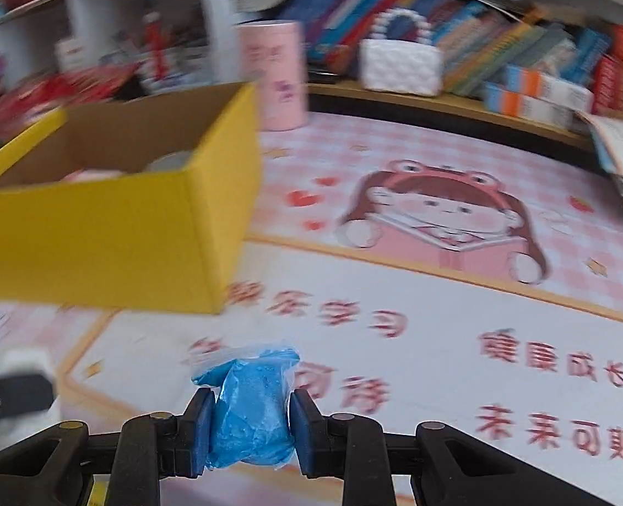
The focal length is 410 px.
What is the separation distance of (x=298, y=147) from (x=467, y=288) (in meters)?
0.311

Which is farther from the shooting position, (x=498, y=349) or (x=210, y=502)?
(x=498, y=349)

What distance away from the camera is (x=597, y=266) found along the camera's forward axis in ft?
1.159

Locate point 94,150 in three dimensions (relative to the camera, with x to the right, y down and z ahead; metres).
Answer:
(-0.253, -0.130, 0.433)

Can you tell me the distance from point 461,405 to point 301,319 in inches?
5.07

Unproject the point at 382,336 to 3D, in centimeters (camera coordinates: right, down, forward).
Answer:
(5.1, 5.7, 28.2)

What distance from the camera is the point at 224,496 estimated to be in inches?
7.45

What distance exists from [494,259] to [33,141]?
479 millimetres

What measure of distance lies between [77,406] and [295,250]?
8.55 inches

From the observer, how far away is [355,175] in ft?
1.557

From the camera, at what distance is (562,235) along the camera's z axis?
391 millimetres

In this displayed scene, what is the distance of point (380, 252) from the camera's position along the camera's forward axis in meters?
0.358

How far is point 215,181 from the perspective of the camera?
26.8 centimetres

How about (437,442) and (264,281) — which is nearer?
(437,442)

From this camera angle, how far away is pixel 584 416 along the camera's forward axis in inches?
8.78

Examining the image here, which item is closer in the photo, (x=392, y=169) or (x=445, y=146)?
(x=392, y=169)

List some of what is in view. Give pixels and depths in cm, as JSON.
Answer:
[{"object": "crumpled blue bag", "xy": [252, 408], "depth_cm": 12.3}]

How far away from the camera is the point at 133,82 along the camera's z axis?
732 mm
